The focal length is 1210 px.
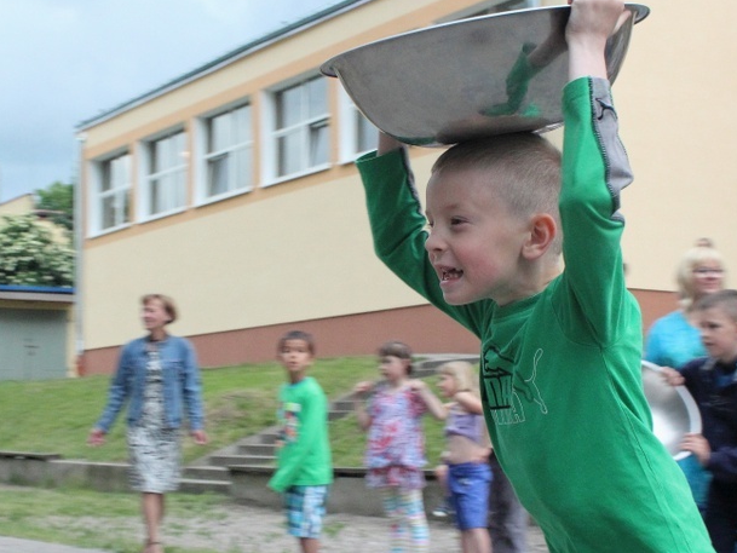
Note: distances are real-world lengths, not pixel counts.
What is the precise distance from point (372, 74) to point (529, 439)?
28.9 inches

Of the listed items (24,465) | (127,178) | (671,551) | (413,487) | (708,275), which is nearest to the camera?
(671,551)

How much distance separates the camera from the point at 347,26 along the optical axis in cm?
2084

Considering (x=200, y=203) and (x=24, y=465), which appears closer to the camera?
(x=24, y=465)

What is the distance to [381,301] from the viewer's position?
65.9ft

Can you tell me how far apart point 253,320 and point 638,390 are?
843 inches

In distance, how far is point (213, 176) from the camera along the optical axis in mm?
25521

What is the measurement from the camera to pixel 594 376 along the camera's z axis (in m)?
2.06

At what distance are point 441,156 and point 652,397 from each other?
2848 millimetres

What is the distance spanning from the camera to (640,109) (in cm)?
1749

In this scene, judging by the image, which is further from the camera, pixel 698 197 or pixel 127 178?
pixel 127 178

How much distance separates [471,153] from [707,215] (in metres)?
16.7

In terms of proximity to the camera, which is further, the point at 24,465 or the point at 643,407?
the point at 24,465

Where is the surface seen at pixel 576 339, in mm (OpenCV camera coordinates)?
(352, 107, 2060)

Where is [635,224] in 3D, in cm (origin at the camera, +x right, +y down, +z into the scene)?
(383, -74, 1741)

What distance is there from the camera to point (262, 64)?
76.5 ft

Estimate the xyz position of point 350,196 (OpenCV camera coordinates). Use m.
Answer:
(-0.31, -1.38, 20.94)

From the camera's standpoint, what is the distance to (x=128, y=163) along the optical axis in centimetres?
2812

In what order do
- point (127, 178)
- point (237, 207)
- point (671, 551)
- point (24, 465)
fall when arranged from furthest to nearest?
point (127, 178)
point (237, 207)
point (24, 465)
point (671, 551)

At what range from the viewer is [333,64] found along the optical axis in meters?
2.34

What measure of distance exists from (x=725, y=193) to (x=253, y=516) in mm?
9976

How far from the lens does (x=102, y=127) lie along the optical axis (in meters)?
28.8

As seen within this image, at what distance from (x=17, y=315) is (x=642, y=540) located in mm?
34423
